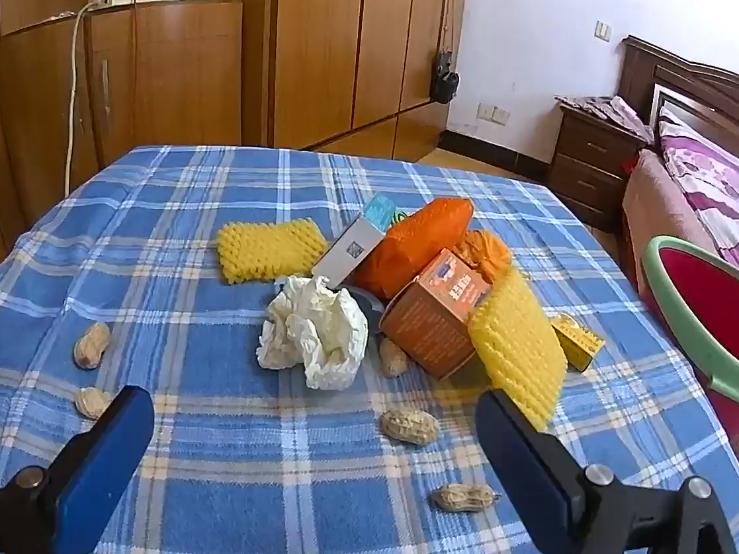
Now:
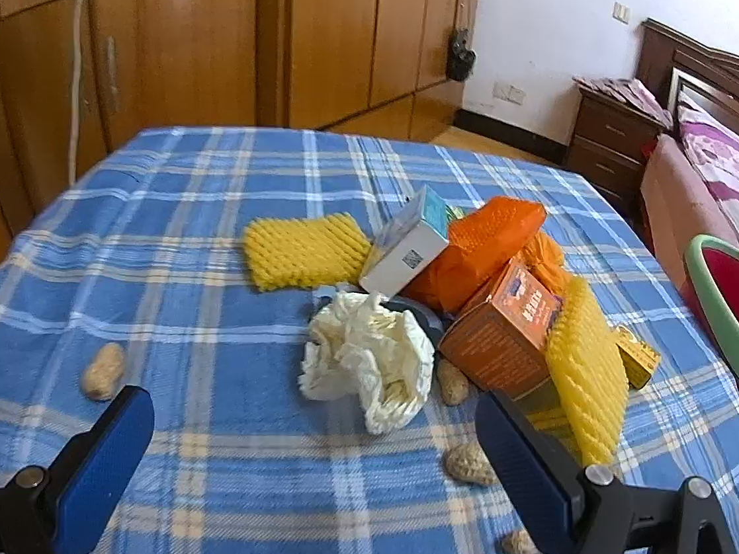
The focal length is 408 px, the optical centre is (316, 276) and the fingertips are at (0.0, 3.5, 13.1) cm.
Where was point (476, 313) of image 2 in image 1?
[406, 293]
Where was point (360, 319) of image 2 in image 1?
[305, 297]
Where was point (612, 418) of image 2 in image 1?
[542, 389]
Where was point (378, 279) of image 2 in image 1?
[325, 267]
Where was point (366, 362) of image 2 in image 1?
[307, 330]
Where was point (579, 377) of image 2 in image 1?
[498, 344]
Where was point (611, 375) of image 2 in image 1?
[543, 353]
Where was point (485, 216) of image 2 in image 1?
[422, 212]
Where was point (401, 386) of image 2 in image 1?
[340, 352]
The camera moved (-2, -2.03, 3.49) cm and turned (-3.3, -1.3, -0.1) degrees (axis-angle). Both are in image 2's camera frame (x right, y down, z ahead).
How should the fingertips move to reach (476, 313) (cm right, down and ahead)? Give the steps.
Match in image 1: (406, 293)
Lens distortion: too large to triangulate
Depth by eye: about 17.4 cm
Right of the camera: about 7.2 cm
Down from the camera: about 1.7 cm
From the fingertips = (right, down, depth) - fingertips = (7.2, 1.7, 17.4) - (0.0, 3.5, 13.1) = (7.2, -1.8, 4.3) cm
Is that point where the fingertips would close? no
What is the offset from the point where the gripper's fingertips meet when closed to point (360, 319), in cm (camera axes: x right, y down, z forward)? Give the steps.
Match in image 1: (305, 297)
Lens distortion: small
Without the rotation = (305, 297) rotated by (3.3, 1.3, 0.1) degrees = (314, 273)
Parallax in x = 314 - 360 = -46 px
Pixels from centre = 314 - 316 = -2 px
Depth = (focal length * move right - pixels from centre * move ahead) / parallax = (408 * (-2) - (-2) * 3.49) / (-46) = (-816 - (-6.98)) / (-46) = -809.02 / (-46) = 17.6 cm
Right of the camera = (x - centre x) * depth / focal length = (360 - 316) * 17.6 / 408 = 1.9 cm
Down from the camera = (y - centre y) * depth / focal length = (319 - 276) * 17.6 / 408 = 1.9 cm
From the fingertips = (right, down, depth) - fingertips = (1.9, 1.9, 17.6) - (0.0, 3.5, 13.1) = (1.9, -1.6, 4.5) cm
Is that point where the fingertips would close? no
